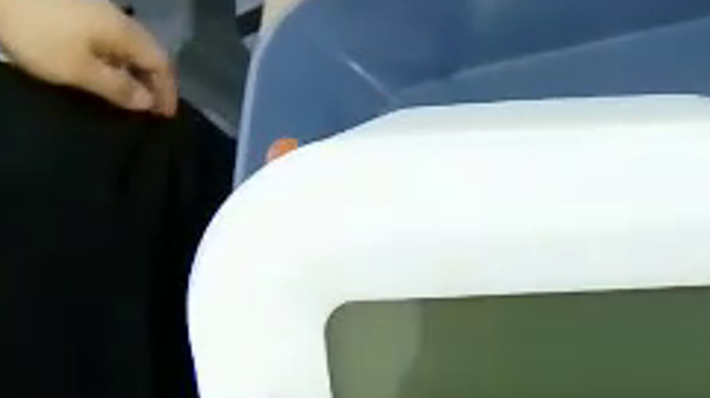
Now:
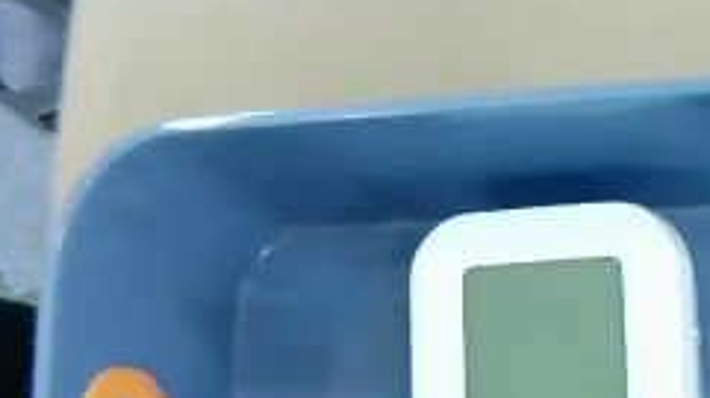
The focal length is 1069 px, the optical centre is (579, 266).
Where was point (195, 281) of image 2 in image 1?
[341, 113]
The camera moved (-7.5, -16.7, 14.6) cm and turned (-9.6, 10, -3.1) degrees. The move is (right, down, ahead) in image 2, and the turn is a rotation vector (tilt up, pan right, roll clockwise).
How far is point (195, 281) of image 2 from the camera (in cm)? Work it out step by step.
Match in image 1: (341, 113)
Lens distortion: too large to triangulate
Depth ≈ 31.0 cm
